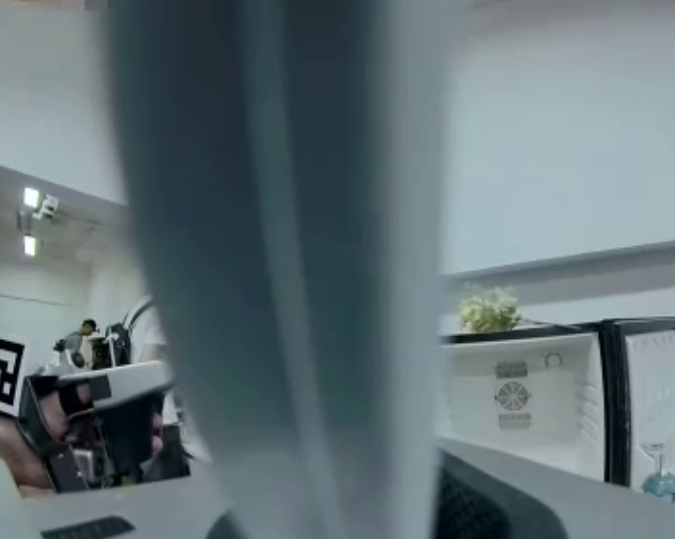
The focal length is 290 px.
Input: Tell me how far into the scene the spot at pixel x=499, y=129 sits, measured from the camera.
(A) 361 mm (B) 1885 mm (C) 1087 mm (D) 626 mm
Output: C
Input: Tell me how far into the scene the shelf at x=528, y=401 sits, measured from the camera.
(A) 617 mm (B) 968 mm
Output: A
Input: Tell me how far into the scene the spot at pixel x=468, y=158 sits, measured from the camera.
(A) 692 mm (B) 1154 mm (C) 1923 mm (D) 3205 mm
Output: B
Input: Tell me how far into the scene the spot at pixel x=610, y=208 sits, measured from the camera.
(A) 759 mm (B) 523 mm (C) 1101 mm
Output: A
